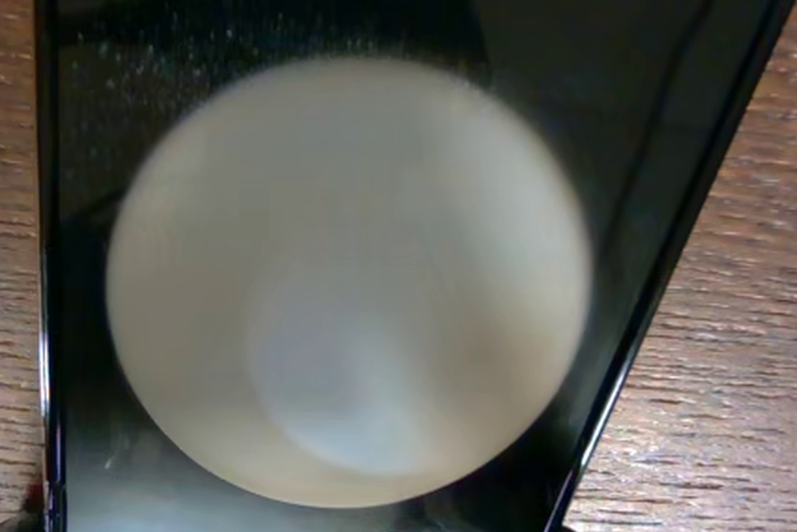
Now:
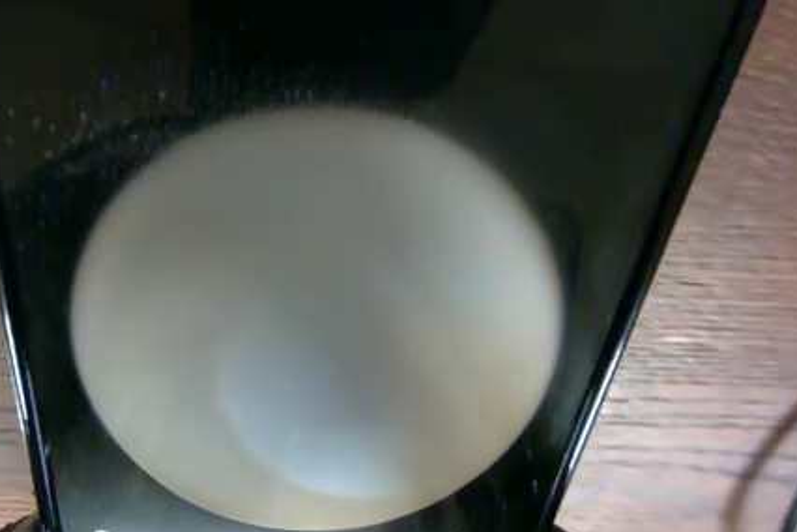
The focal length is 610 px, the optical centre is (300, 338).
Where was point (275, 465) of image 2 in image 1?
moved
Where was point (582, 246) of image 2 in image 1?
moved
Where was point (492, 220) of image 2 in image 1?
moved
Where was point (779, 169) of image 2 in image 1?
out of view
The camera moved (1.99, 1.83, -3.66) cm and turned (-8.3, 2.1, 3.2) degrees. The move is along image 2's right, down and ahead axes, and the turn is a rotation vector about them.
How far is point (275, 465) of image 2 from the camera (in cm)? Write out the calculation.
In image 1: it moved, so can't triangulate
Depth ≈ 8.0 cm
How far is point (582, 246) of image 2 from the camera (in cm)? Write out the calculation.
In image 1: it moved, so can't triangulate
Depth ≈ 7.2 cm
